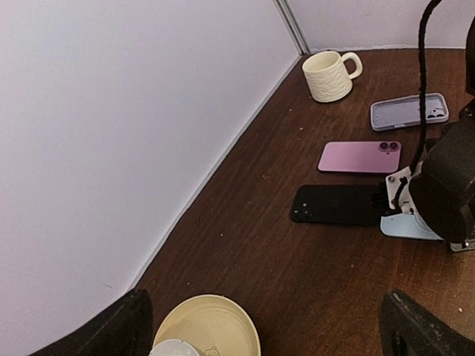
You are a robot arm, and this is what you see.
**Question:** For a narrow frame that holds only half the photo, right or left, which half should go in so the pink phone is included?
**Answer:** right

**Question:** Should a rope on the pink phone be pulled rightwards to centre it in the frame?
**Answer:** no

